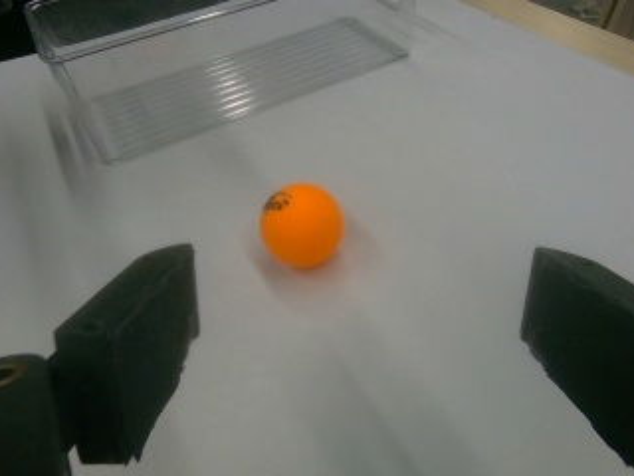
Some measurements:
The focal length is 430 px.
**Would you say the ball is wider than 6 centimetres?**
no

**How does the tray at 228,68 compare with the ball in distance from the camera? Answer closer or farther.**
farther

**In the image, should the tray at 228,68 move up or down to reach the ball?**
down

